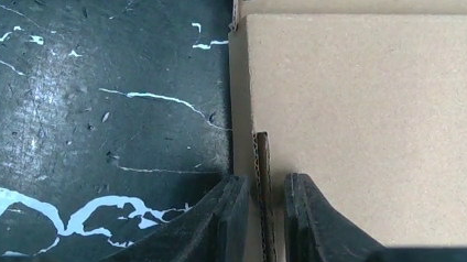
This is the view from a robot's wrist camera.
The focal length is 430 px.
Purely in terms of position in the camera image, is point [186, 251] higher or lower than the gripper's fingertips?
lower
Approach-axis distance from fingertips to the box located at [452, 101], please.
approx. 32 millimetres
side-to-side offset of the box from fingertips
right by 73 millimetres
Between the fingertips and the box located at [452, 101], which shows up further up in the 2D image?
the box located at [452, 101]
